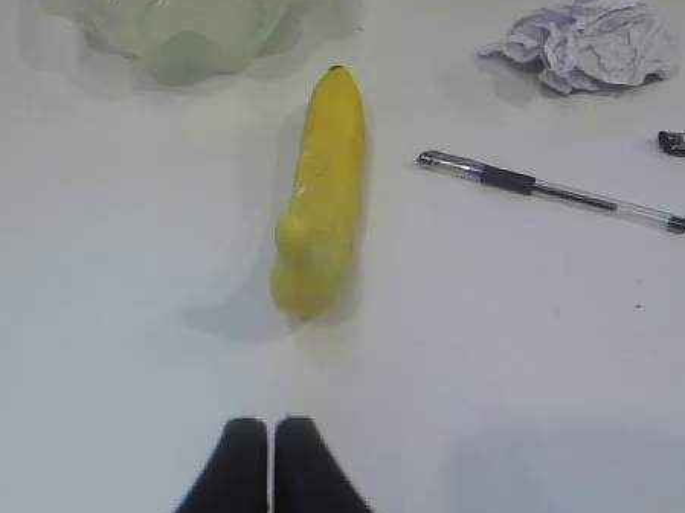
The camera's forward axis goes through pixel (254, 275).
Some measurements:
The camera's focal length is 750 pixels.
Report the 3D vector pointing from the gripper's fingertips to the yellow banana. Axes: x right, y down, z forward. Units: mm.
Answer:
(16, -34, 210)
